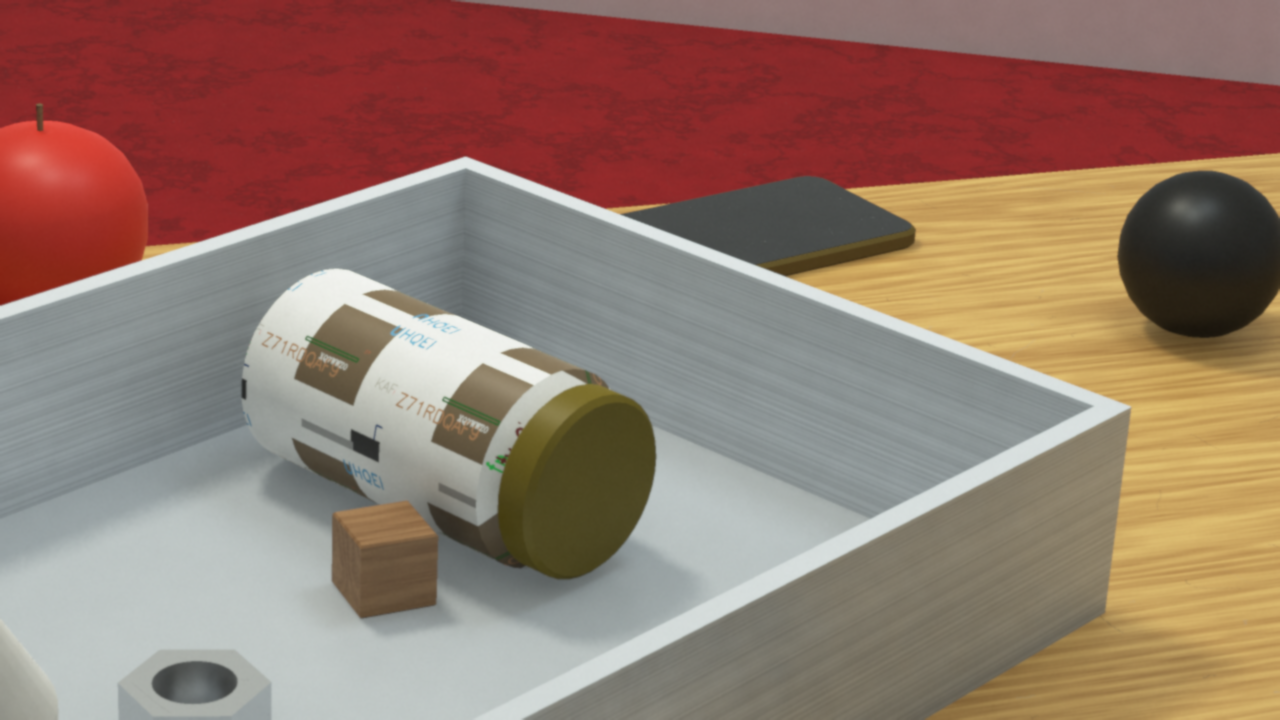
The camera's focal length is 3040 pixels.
* **the ball at pixel (1201, 254) depth (from camera):** 1.18 meters.
* **d(the surface at (680, 219), the jar at pixel (449, 423)):** 0.33 meters.
* **est. distance the cube at pixel (384, 559) to the ball at pixel (1201, 254):** 0.38 meters.
* **closer one (the jar at pixel (449, 423), the surface at (30, 22)):** The jar at pixel (449, 423).
* **the cube at pixel (384, 559) depth estimate:** 0.96 meters.
* **measured depth of the surface at (824, 157):** 4.15 meters.
* **depth to the surface at (680, 219):** 1.28 meters.
* **closer to viewer the surface at (1064, 125) vs the surface at (627, 301):** The surface at (627, 301).
